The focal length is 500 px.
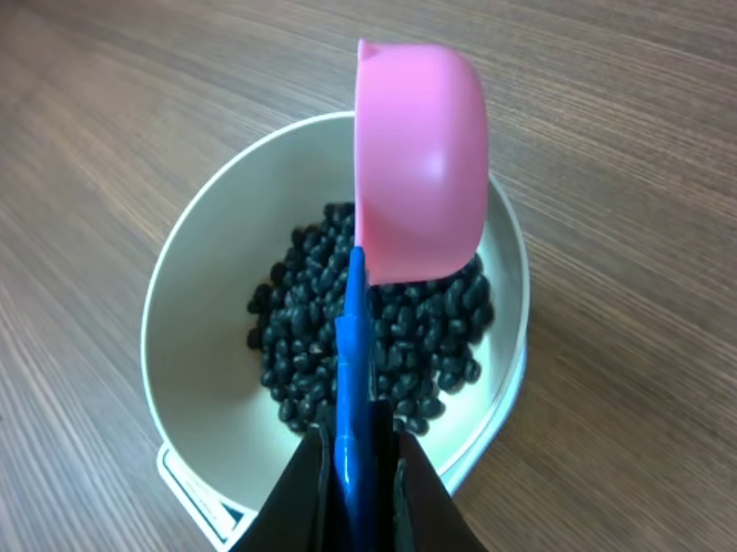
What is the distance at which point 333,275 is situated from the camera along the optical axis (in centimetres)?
24.6

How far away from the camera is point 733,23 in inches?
10.62

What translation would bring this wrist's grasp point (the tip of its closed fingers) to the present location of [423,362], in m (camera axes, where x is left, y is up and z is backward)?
(-0.026, -0.005, -0.132)

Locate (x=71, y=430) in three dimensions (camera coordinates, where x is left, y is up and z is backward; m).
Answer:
(0.217, -0.113, -0.359)

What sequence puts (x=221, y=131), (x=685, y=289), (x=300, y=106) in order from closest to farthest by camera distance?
(x=685, y=289)
(x=300, y=106)
(x=221, y=131)

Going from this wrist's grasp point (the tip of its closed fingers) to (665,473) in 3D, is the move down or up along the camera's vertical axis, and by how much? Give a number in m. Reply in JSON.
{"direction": "down", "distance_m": 0.052}

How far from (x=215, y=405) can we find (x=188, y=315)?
0.05m

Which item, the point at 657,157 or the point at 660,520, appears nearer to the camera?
the point at 660,520

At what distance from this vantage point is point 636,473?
0.731ft

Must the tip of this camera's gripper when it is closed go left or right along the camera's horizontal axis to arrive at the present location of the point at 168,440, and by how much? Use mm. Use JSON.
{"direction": "left", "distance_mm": 79}

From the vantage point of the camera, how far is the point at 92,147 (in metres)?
0.46

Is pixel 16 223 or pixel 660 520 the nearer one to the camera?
pixel 660 520

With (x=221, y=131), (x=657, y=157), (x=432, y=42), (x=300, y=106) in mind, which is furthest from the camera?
(x=221, y=131)

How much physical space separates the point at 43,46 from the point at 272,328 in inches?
20.62

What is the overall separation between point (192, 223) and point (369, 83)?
0.14m

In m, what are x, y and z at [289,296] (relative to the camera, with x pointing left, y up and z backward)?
(0.041, -0.011, -0.260)

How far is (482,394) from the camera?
208 millimetres

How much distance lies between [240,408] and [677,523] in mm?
200

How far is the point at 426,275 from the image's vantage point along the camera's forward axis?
0.15 m

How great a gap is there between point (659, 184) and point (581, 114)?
61 millimetres

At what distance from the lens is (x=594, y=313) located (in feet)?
0.82

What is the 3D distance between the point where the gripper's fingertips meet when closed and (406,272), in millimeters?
63

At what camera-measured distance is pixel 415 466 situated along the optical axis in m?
0.08

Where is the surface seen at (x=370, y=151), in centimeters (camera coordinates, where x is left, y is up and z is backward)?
(-0.1, 3.3, -13.1)

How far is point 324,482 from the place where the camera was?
74mm

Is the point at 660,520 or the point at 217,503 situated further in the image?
the point at 217,503

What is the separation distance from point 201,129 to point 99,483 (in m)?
0.28
